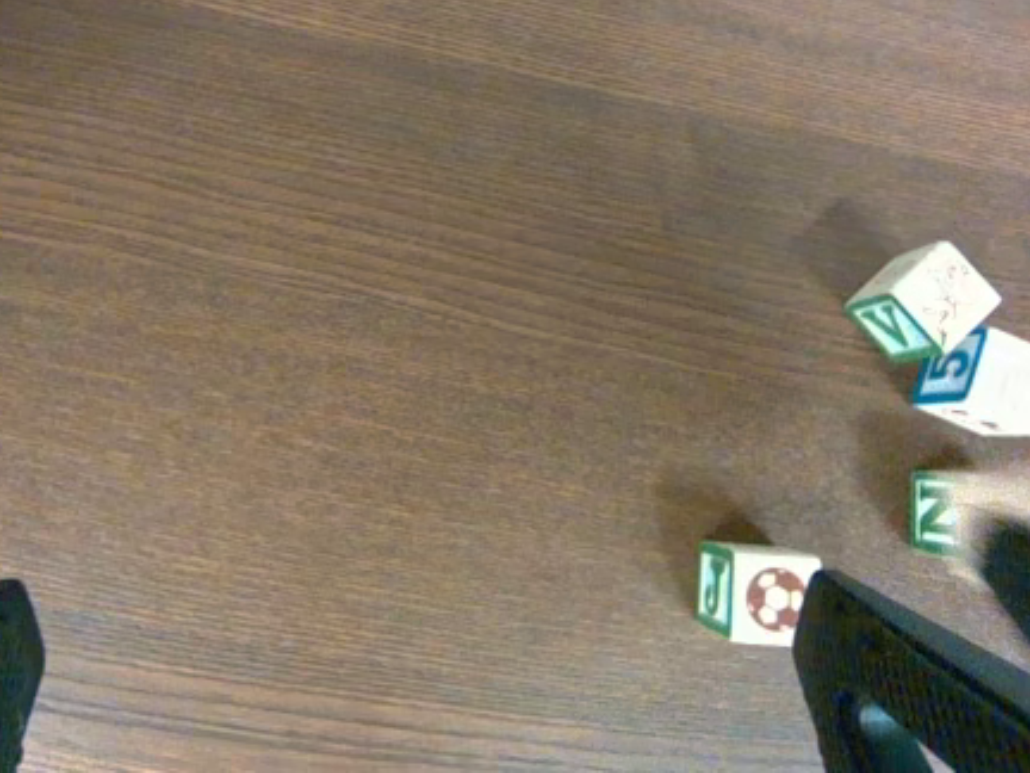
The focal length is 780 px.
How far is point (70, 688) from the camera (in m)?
0.271
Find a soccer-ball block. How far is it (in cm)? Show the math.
Location: (752, 578)
Edge pixels: (752, 644), (760, 546)
Size in the image = √((760 - 752)² + (644 - 546)²) = 98 px
Real size ≈ 3.2 cm
Distance from the camera = focal length × real size / size in the image = 780 × 3.2 / 98 = 25.5 cm
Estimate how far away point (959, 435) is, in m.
0.301
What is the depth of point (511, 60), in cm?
31.4
